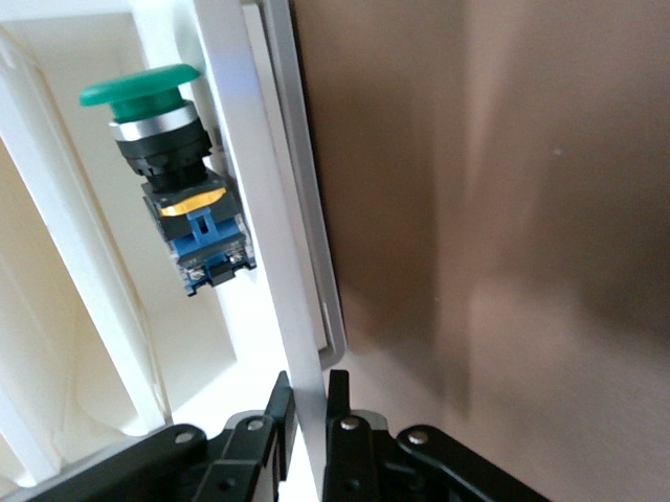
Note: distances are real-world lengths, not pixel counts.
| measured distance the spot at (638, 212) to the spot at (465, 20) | 8.1 cm. |
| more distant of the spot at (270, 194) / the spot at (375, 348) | The spot at (375, 348). |
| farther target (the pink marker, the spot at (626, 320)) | Not found. |
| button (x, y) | (173, 177) |
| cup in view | No. |
